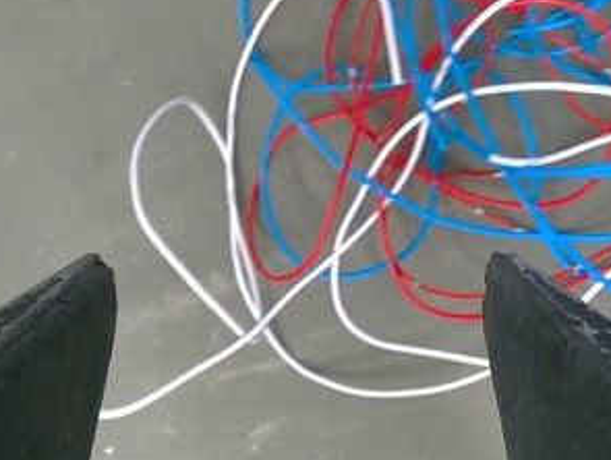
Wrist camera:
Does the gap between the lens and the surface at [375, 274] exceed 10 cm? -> Yes.
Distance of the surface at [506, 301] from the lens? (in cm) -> About 13.3 cm.
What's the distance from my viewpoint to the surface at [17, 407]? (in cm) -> About 10.0 cm from the camera.
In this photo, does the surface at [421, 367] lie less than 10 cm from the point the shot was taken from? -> No.
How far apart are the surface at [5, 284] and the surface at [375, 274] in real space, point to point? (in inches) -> Approximately 5.9 in.
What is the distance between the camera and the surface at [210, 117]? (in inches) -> About 11.1 in.
